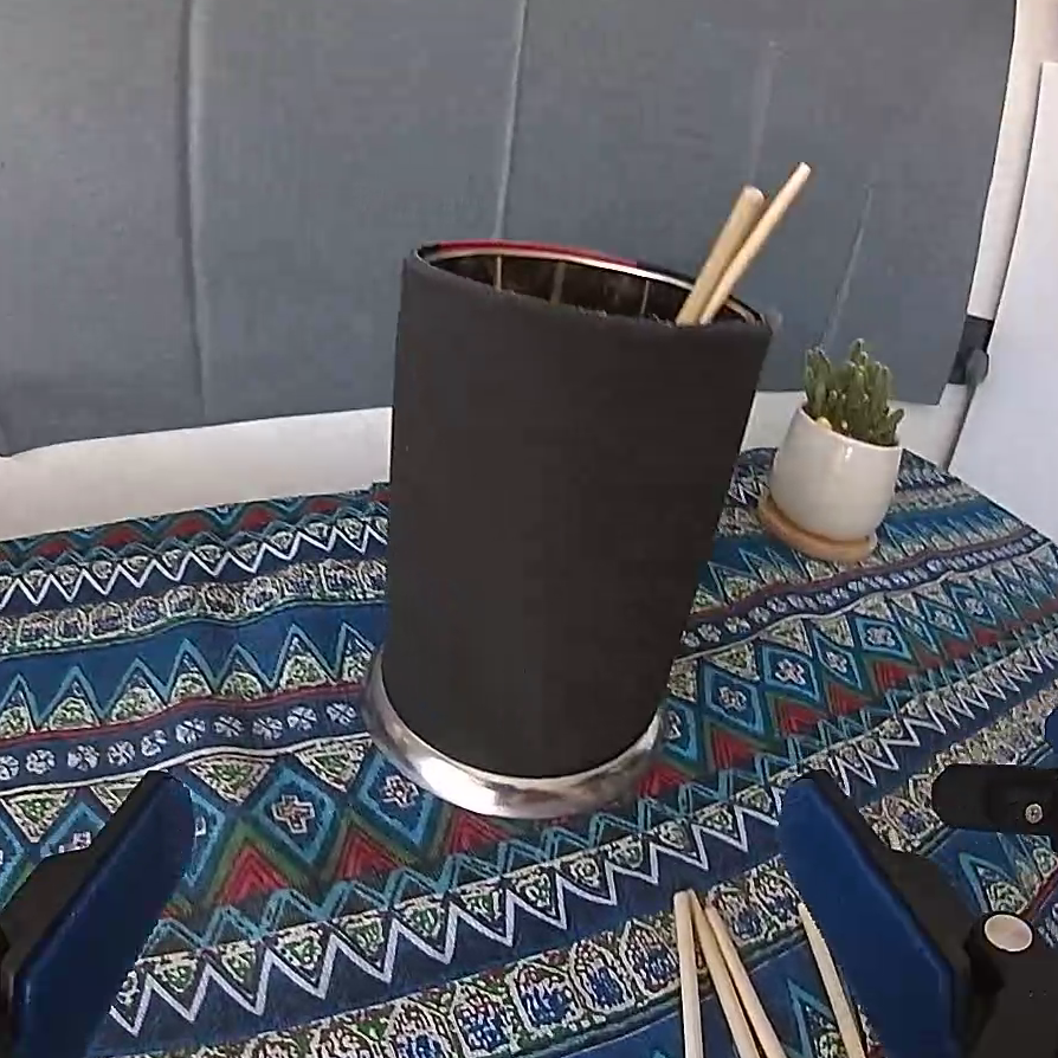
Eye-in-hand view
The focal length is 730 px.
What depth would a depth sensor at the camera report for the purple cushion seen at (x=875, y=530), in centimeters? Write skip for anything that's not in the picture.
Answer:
skip
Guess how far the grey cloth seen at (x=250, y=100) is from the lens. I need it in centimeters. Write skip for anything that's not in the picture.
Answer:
~34.0 cm
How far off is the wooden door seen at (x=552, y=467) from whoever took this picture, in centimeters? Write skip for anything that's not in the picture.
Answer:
skip
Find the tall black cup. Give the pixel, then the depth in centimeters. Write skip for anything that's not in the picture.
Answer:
(x=557, y=514), 18.2 cm
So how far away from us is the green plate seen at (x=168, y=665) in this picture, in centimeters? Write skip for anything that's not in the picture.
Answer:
skip
